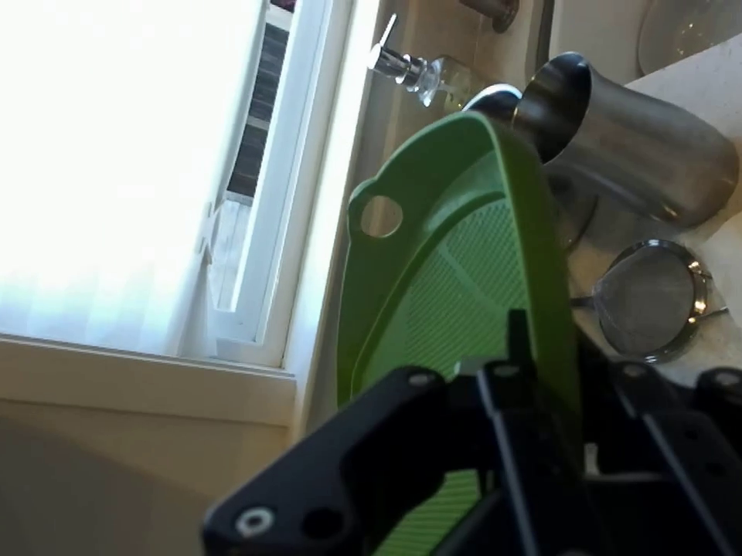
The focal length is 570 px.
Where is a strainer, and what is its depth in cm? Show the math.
Location: (647, 302)
Endpoints: (610, 266), (693, 333)
Size in pixels = sqrt((693 - 610)**2 + (333 - 266)**2) = 107 px
True size ~ 7.7 cm
Distance from the camera = focal length * true size / size in pixels = 570 * 7.7 / 107 = 41.0 cm
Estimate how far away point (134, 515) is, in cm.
59.7
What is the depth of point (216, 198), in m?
0.67
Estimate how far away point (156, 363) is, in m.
0.58
